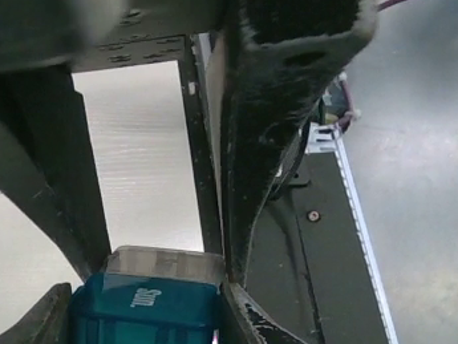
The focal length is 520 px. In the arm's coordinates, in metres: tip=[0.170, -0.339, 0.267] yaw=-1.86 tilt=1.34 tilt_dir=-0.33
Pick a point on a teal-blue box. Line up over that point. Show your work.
Teal-blue box: pixel (144, 330)
Spot straight below the gripper: (149, 295)
Offset right in the picture ≈ -0.002 m
Offset up in the picture ≈ -0.011 m
Picture right, in the arm's axes = (cos(yaw), sin(yaw)) = (cos(-1.86), sin(-1.86)) = (-0.285, -0.958)
Picture up, in the arm's axes = (-sin(yaw), cos(yaw)) = (0.958, -0.285)
Move = offset right * picture right + offset up * picture up = -0.002 * (-0.285, -0.958) + (-0.011) * (0.958, -0.285) = (-0.010, 0.005) m
Target = tip + move = (0.170, -0.339) + (-0.010, 0.005) = (0.160, -0.334) m
Length of the move = sqrt((-0.010)^2 + 0.005^2) = 0.011 m
Lined up before moving (within 0.02 m)? 0.011 < 0.02, so yes
